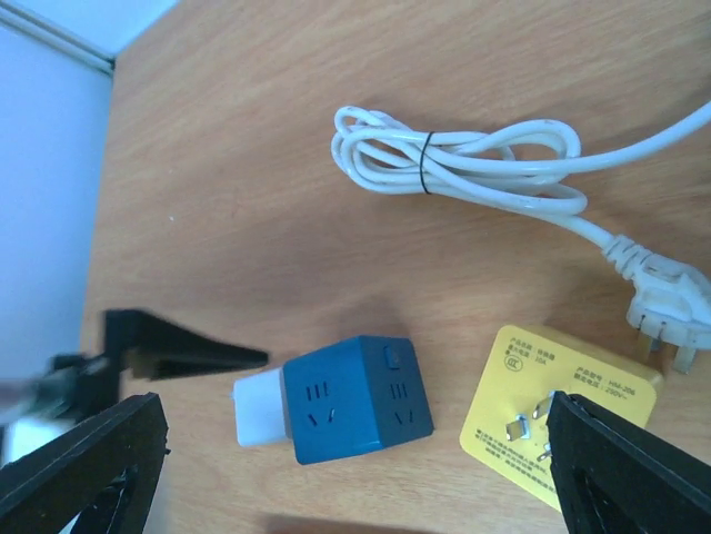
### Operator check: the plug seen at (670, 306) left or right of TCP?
Hmm, right.

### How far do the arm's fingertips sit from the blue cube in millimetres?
The gap is 134 millimetres.

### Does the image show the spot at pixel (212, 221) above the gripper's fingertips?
Yes.

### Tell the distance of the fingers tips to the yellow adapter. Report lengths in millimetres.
Estimated at 108 millimetres.

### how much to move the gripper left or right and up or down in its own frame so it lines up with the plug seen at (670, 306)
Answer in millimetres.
You'd move 129 millimetres right and 21 millimetres down.

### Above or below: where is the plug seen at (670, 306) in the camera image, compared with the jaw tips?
In the camera image, the plug seen at (670, 306) is above the jaw tips.

